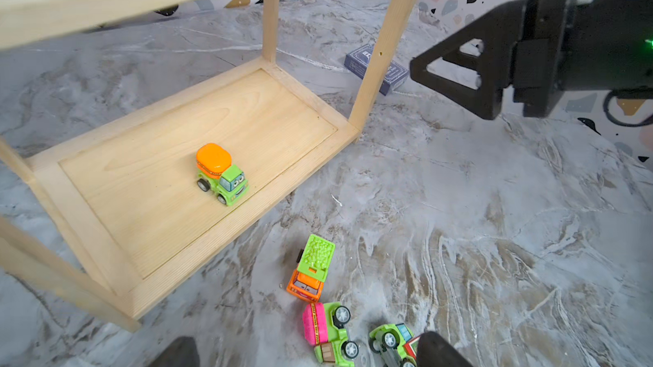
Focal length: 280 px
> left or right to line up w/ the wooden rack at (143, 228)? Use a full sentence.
Relative to my fingers, the wooden rack at (143, 228) is on my left.
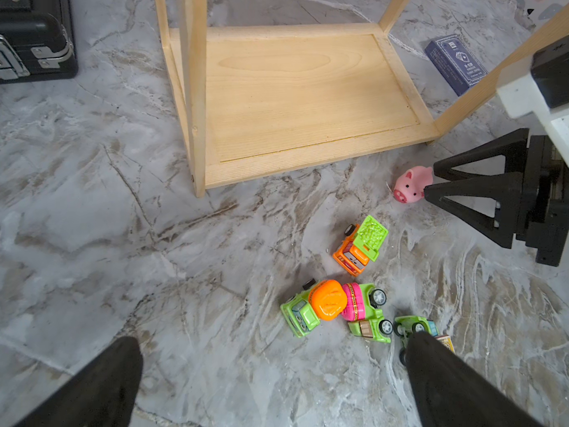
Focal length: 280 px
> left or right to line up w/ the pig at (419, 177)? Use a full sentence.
Relative to my fingers, the pig at (419, 177) is on my right.
